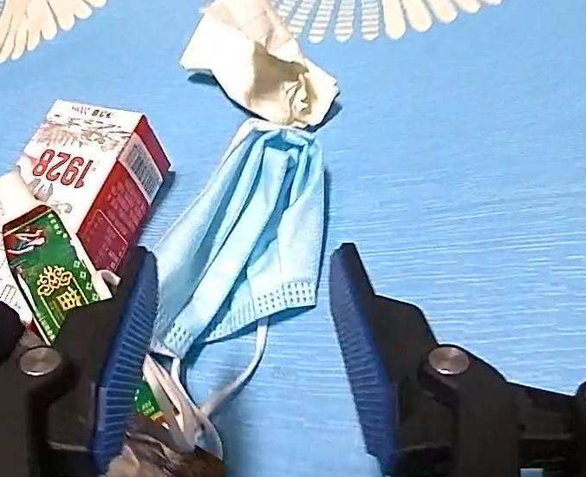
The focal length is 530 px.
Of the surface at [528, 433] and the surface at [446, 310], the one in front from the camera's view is the surface at [528, 433].
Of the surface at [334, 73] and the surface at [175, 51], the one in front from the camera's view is the surface at [334, 73].
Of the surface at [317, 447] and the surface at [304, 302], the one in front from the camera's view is the surface at [317, 447].
